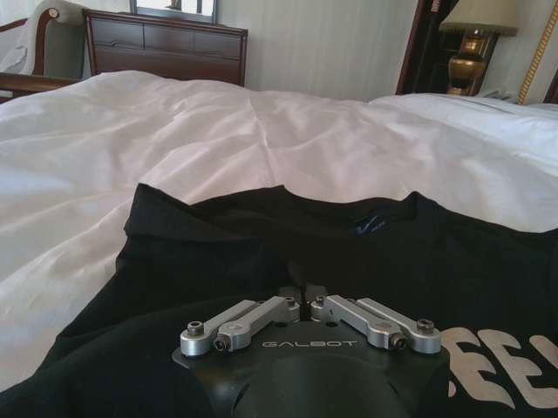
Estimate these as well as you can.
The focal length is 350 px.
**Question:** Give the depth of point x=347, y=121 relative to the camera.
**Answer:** Point x=347, y=121 is at a depth of 90.6 cm.

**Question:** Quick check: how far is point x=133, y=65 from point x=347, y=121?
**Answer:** Point x=347, y=121 lies at a distance from point x=133, y=65 of about 229.6 cm.

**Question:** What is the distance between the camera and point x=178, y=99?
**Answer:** The depth of point x=178, y=99 is 93.9 cm.

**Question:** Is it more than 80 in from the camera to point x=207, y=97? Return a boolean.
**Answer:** false

